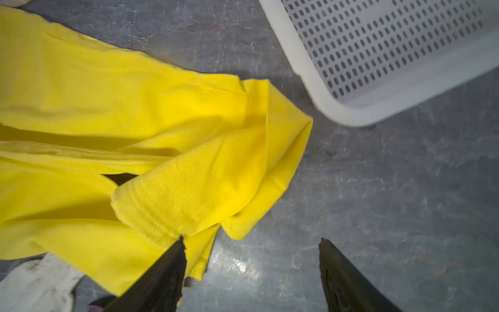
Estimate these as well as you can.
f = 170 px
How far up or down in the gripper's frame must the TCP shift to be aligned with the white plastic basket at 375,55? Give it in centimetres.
Up by 9cm
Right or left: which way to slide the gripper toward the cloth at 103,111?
Left
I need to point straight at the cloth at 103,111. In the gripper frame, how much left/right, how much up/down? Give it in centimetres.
Left by 23cm, up by 2cm
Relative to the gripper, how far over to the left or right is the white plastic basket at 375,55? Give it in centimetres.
Right by 18cm
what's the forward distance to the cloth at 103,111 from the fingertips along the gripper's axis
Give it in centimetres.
21cm
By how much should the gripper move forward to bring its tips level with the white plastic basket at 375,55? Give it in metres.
0.22m
